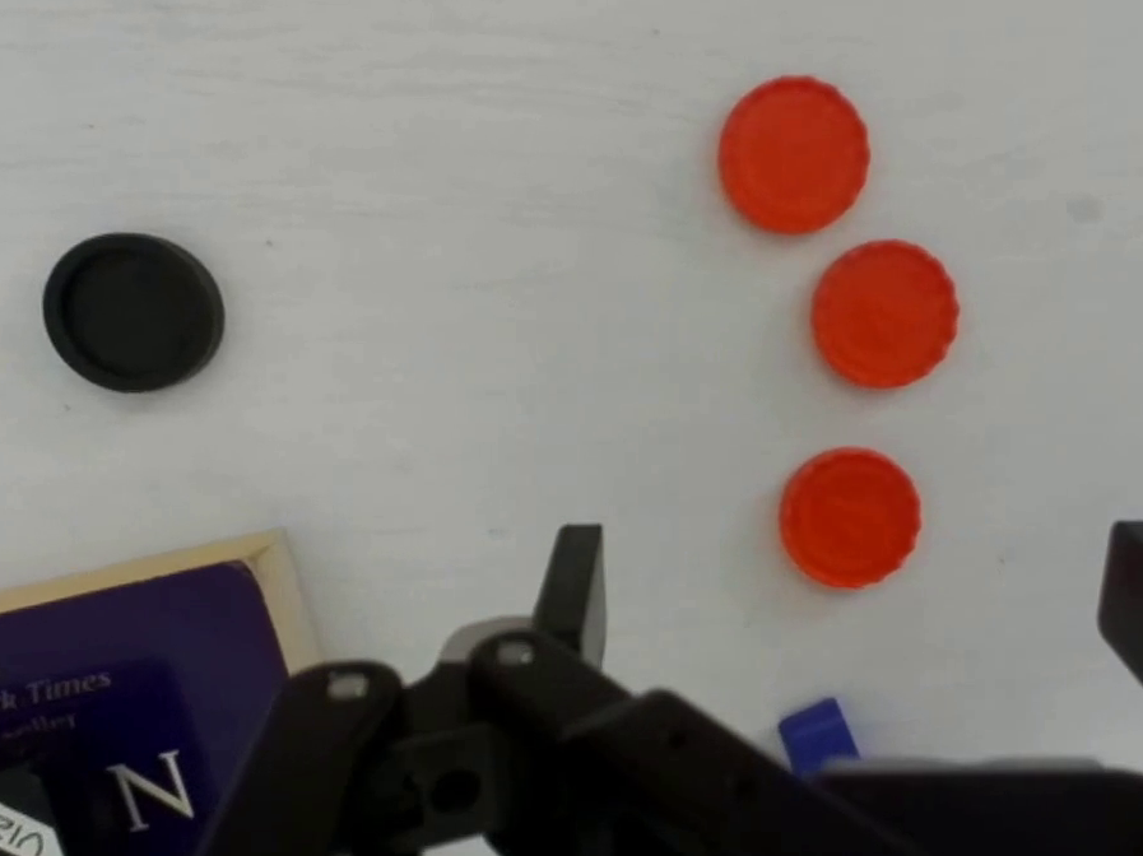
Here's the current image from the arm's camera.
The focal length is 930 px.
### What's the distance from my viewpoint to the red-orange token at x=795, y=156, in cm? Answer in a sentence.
The red-orange token at x=795, y=156 sits 19.7 cm from the camera.

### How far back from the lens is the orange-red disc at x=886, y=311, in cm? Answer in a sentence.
Along the camera's viewing axis, the orange-red disc at x=886, y=311 is 20.4 cm out.

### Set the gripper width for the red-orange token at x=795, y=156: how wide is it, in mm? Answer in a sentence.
The breadth of the red-orange token at x=795, y=156 is about 32 mm.

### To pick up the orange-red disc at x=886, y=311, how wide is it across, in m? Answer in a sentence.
The real-world width of the orange-red disc at x=886, y=311 is close to 0.032 m.

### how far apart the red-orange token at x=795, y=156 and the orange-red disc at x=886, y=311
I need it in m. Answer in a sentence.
The distance from the red-orange token at x=795, y=156 to the orange-red disc at x=886, y=311 is 0.038 m.

